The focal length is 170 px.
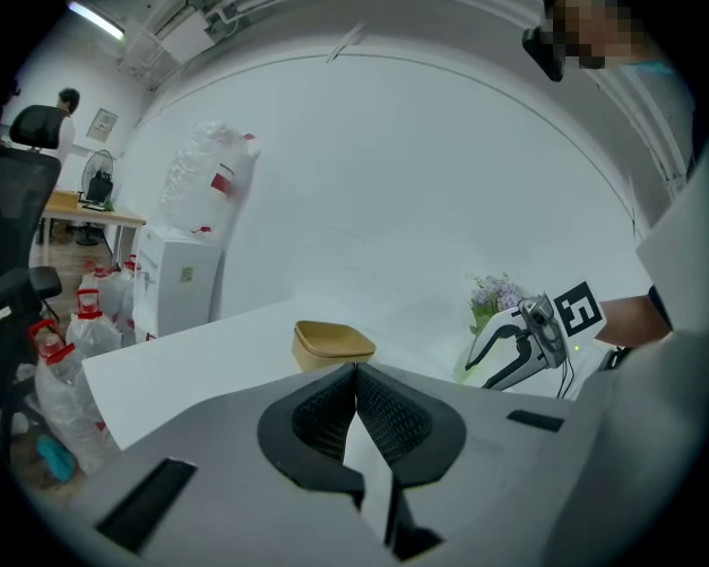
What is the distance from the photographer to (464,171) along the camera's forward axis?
20.61 inches

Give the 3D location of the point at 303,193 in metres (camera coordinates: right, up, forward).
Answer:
(-0.202, 0.358, 0.618)

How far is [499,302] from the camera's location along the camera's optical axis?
31.3cm

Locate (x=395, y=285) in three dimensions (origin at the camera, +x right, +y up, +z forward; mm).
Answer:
(142, -6, 588)

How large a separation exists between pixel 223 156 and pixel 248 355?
30.28 inches

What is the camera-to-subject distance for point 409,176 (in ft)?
1.825

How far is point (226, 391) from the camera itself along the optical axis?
16.8cm

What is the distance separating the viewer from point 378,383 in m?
0.081

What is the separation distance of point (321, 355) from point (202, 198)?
0.760 meters

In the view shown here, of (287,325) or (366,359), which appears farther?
(287,325)

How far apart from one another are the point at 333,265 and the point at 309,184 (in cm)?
34.6

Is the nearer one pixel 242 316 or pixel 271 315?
pixel 242 316

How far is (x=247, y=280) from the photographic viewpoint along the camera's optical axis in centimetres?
67.4

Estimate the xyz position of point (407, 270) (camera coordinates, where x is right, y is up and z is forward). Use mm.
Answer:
(185, 45, 579)

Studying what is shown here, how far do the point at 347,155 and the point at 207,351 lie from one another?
0.752 metres

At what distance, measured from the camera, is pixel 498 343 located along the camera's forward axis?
1.781 ft

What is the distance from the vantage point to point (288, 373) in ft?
0.847

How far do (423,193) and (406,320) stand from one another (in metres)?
0.464

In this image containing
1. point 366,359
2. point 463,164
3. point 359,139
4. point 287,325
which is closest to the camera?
point 366,359

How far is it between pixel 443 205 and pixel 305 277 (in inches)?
22.74

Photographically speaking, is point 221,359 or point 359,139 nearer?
point 221,359

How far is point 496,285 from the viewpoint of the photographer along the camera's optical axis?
1.142ft

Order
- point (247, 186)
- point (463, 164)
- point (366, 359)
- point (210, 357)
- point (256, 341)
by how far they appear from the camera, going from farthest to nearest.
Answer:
point (247, 186) > point (463, 164) > point (366, 359) > point (256, 341) > point (210, 357)
